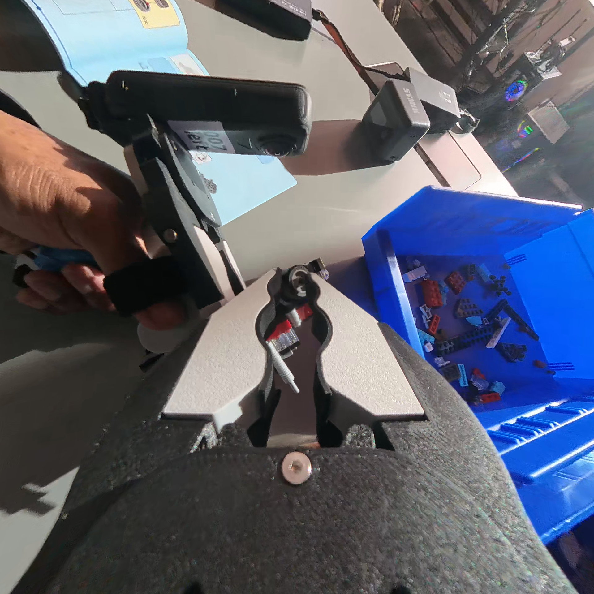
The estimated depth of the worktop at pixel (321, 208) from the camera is 11.4 in.
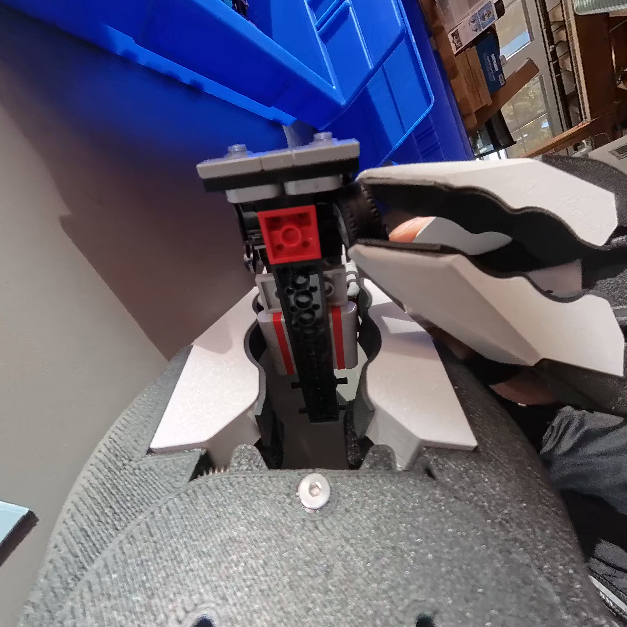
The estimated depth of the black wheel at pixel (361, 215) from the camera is 2.9 in.
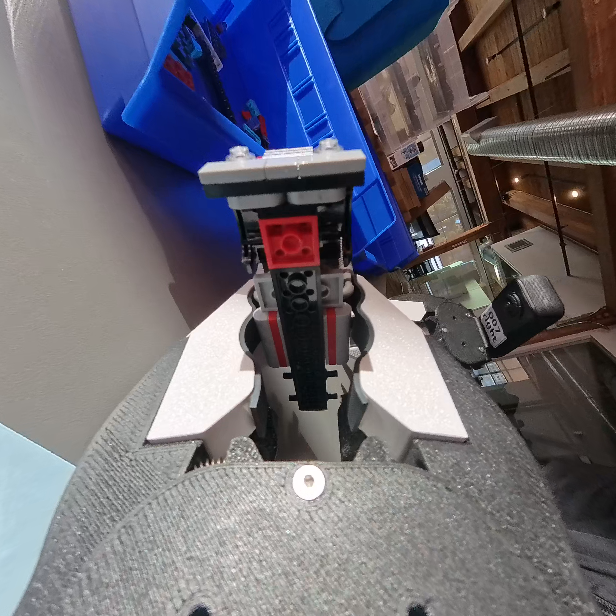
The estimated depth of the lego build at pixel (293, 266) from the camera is 3.1 in.
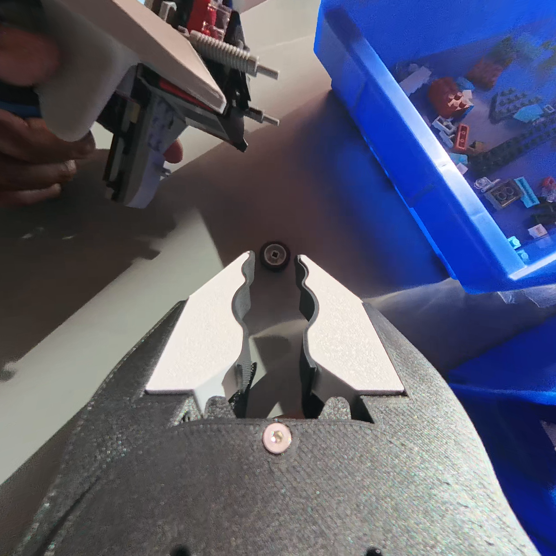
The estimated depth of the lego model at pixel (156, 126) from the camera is 4.7 in.
